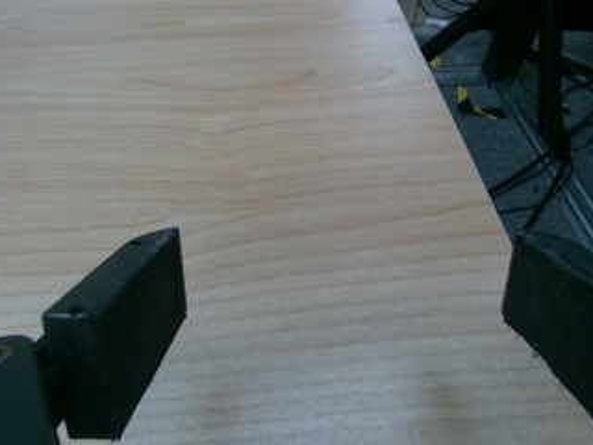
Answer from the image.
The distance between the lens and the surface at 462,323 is 12.7 cm.
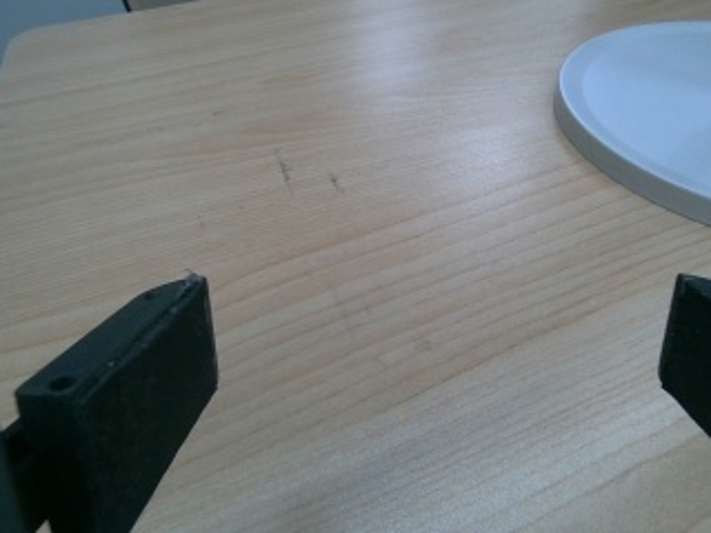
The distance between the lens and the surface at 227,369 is 16.1 cm.
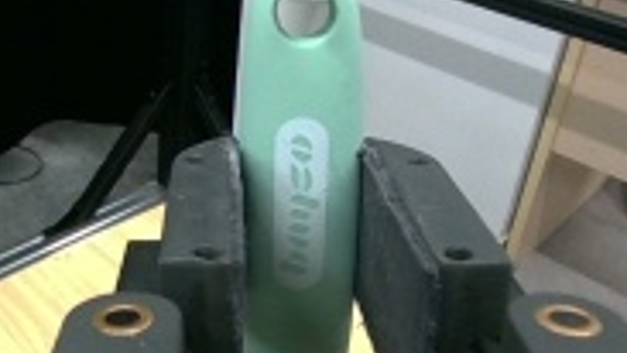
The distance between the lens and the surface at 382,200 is 9.4 cm.
